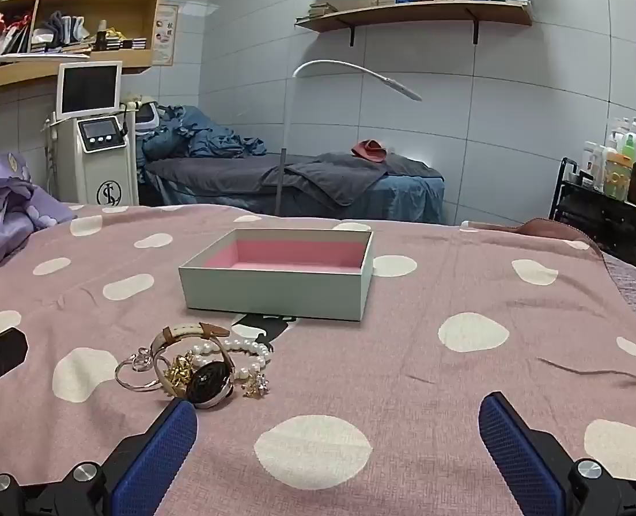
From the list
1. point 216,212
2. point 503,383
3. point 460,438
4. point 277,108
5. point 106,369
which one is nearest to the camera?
point 460,438

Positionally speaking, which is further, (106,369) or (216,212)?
(216,212)

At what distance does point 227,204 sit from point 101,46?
1.190m

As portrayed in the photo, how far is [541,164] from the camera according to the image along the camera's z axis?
1.178 meters

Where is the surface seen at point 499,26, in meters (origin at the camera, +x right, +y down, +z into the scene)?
(0.738, -1.018, 1.118)

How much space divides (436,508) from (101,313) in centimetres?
37.3

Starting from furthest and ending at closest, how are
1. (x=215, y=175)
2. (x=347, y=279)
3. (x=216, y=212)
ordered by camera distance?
1. (x=215, y=175)
2. (x=216, y=212)
3. (x=347, y=279)

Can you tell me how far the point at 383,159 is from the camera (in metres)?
1.136

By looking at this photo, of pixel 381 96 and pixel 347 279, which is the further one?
pixel 381 96

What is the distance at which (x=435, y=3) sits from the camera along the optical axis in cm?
112.4

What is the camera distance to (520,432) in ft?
0.247

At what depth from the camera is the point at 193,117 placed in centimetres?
195.2

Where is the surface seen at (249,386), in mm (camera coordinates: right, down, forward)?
(-52, 95, 248)

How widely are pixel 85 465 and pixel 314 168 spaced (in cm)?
112.0

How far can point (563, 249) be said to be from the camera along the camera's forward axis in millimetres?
475

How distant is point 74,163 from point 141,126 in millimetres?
970

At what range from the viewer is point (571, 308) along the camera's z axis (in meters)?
0.323

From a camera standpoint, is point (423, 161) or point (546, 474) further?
point (423, 161)

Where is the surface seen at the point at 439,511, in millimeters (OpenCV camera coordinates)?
(58, 121, 131)

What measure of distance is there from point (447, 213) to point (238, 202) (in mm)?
912

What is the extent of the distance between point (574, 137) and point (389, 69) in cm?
92.1

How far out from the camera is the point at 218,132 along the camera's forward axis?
6.422 feet

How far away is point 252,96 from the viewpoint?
227.1 cm
